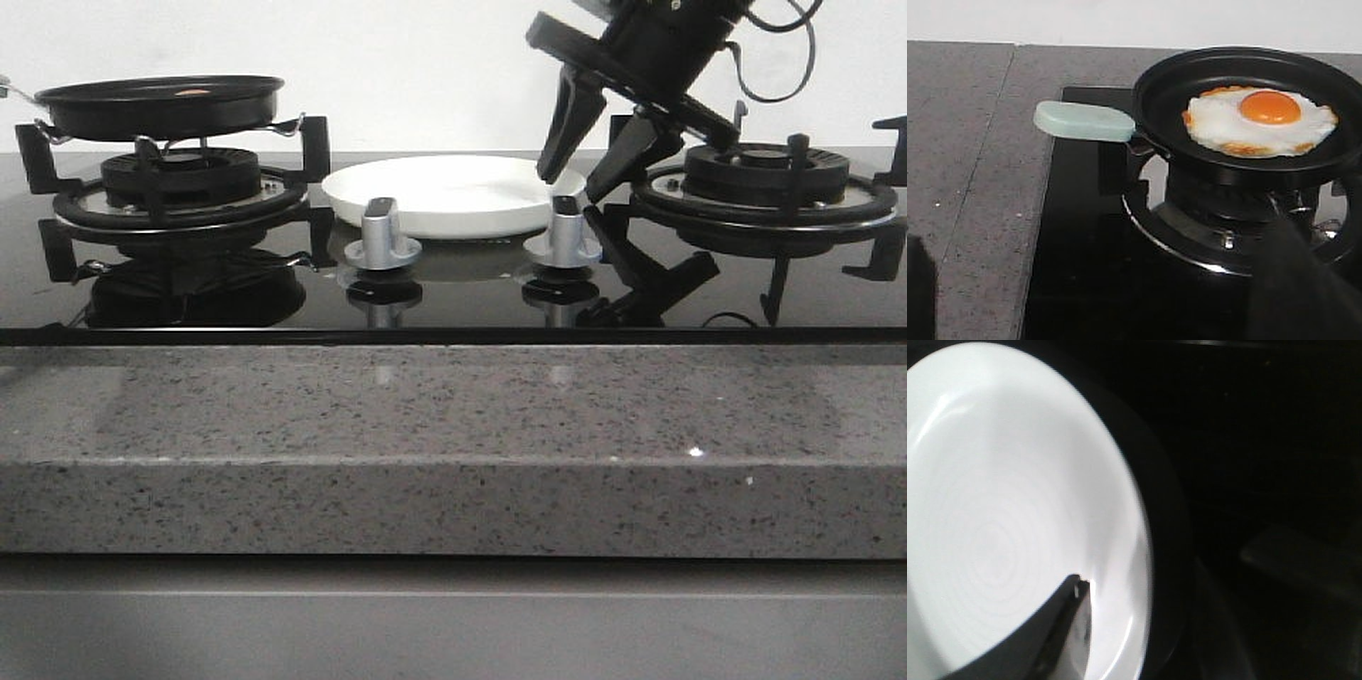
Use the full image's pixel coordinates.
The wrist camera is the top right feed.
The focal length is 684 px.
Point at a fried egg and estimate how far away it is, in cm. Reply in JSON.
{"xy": [1260, 119], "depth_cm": 47.1}
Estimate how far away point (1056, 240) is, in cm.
47.5
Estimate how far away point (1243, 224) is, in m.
0.460
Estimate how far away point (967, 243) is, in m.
0.475
